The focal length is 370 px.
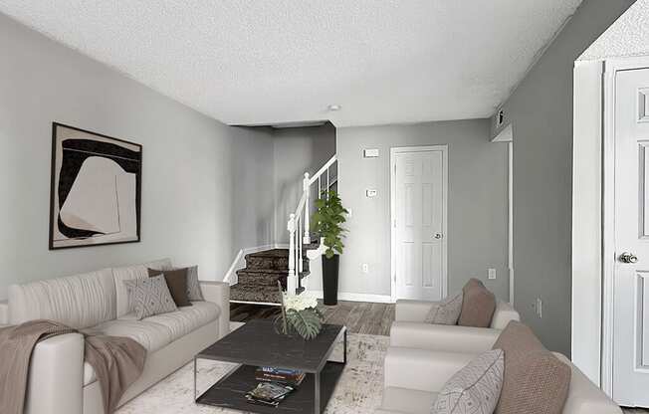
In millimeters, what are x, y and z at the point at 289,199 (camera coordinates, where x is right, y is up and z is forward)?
(-665, 141, 6887)

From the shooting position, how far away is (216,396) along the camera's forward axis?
229 cm

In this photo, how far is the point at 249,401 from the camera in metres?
2.21

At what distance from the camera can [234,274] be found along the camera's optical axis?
564 cm

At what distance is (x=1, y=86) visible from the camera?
2.44 meters

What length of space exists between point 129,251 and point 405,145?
370 cm

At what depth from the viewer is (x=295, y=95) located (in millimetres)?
3984

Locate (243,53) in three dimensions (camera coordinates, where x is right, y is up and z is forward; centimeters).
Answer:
(-65, 123, 292)

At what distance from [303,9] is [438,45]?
1115 millimetres

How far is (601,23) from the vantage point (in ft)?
6.62

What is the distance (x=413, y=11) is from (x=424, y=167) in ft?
9.92

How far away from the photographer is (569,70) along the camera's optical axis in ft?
7.97

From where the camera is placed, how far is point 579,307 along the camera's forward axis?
235cm

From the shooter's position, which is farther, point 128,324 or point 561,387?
point 128,324

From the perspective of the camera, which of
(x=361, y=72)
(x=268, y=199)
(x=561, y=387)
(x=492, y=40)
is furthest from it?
(x=268, y=199)

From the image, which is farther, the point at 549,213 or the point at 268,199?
the point at 268,199

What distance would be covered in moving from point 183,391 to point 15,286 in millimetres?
1258

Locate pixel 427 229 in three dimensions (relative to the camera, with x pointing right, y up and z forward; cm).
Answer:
(144, -31, 512)

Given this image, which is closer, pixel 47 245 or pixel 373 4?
pixel 373 4

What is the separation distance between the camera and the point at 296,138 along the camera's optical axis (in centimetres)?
685

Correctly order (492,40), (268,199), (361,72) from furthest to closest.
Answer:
(268,199) → (361,72) → (492,40)

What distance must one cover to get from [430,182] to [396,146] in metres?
0.70

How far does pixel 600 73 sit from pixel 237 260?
492 cm
